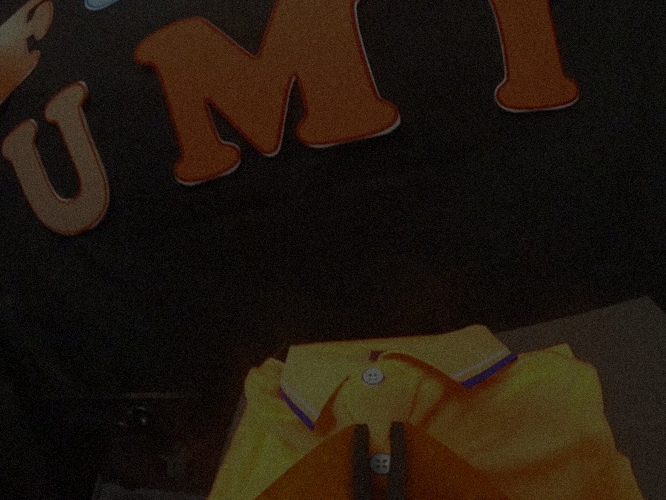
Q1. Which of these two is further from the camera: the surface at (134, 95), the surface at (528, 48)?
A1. The surface at (134, 95)

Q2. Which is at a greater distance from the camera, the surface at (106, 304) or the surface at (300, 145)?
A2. The surface at (106, 304)

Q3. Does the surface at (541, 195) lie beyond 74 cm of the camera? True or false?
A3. False

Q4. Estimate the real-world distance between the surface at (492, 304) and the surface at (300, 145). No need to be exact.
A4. 48 cm

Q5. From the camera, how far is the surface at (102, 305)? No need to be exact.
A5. 75 cm

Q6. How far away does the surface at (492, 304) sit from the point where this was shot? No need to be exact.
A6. 66 cm

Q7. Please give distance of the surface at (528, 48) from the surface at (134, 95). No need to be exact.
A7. 65 cm

